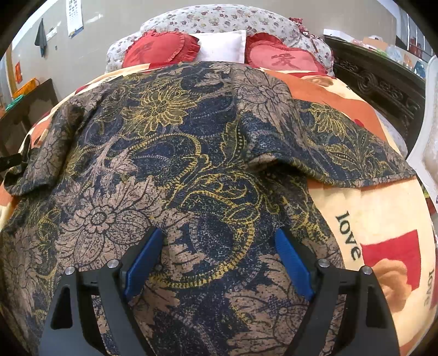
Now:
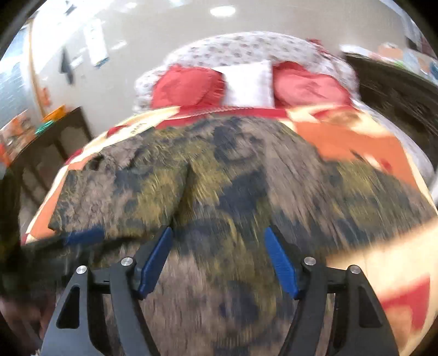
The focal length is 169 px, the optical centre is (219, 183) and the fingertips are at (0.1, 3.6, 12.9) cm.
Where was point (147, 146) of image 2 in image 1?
[114, 88]
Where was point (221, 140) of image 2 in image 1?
[189, 74]
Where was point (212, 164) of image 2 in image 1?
[177, 91]
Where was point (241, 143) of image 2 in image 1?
[209, 75]
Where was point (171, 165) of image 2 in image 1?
[136, 98]
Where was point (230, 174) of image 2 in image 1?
[196, 98]
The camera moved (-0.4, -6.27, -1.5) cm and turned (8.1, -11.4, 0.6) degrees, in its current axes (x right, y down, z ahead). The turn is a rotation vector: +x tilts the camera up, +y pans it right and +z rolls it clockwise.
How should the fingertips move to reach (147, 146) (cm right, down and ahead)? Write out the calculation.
In image 1: (114, 88)
Lens distortion: too large to triangulate
Depth ≈ 28.8 cm
Right of the camera ≈ -13.4 cm
Down from the camera ≈ -6.9 cm
From the fingertips = (right, down, depth) - fingertips = (-13.4, -6.9, 28.8) - (0.1, 3.6, 12.9) = (-13.5, -10.5, 15.9) cm
Between the fingers? no
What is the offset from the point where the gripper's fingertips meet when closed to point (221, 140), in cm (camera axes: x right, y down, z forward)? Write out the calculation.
In image 1: (189, 74)
Lens distortion: too large to triangulate
Depth ≈ 24.5 cm
Right of the camera ≈ 0.3 cm
Down from the camera ≈ -6.4 cm
From the fingertips = (right, down, depth) - fingertips = (0.3, -6.4, 24.5) - (0.1, 3.6, 12.9) = (0.2, -10.0, 11.6) cm
Between the fingers? no
